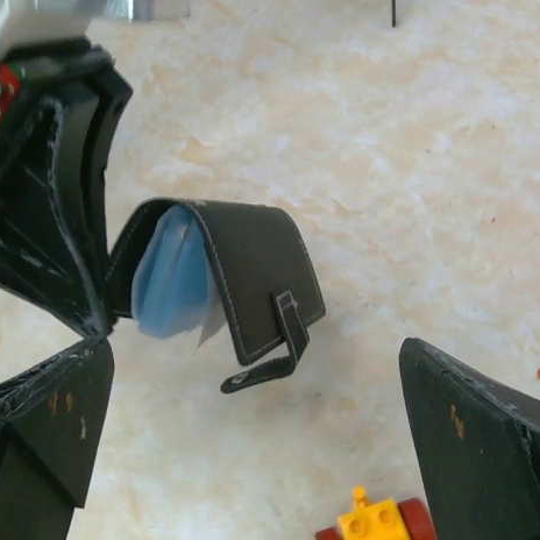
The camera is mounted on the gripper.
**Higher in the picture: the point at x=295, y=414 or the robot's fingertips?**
The robot's fingertips

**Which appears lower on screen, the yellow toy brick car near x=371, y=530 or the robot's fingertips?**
The yellow toy brick car near x=371, y=530

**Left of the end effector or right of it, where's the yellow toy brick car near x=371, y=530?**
Right

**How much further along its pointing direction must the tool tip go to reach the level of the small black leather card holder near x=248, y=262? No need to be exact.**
3 inches

